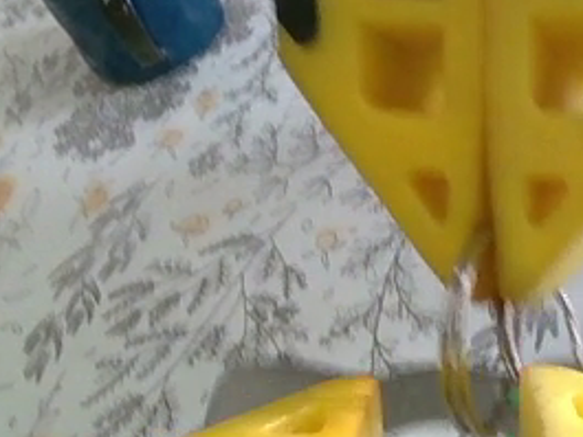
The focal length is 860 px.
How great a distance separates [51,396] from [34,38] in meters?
0.291

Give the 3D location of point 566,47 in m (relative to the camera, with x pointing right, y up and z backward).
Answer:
(0.029, 0.018, -0.086)

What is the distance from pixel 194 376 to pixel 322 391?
0.257 metres

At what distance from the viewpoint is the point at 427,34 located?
0.297ft

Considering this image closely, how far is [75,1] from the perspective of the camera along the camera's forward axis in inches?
17.54

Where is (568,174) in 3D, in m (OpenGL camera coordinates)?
(0.028, 0.004, -0.086)

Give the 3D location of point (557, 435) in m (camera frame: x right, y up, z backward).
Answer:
(0.024, -0.019, -0.076)

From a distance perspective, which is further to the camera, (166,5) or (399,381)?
(166,5)

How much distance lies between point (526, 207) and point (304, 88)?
2.8cm

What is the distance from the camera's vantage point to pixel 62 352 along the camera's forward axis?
14.65 inches

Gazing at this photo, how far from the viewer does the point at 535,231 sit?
8.9cm

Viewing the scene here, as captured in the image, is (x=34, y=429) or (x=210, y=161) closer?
(x=34, y=429)

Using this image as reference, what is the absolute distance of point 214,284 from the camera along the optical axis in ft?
1.209

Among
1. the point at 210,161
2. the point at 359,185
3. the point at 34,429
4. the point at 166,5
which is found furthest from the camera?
the point at 166,5

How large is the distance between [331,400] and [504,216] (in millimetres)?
26

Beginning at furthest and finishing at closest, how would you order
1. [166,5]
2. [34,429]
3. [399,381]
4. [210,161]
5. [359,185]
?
[166,5] > [210,161] > [359,185] > [34,429] > [399,381]

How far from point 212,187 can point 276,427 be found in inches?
13.02

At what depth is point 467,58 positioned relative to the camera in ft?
0.287

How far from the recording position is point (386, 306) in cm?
32.9

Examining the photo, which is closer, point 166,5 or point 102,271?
point 102,271

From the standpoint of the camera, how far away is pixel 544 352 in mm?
291

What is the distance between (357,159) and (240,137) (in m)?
0.335

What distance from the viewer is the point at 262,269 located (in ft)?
1.196
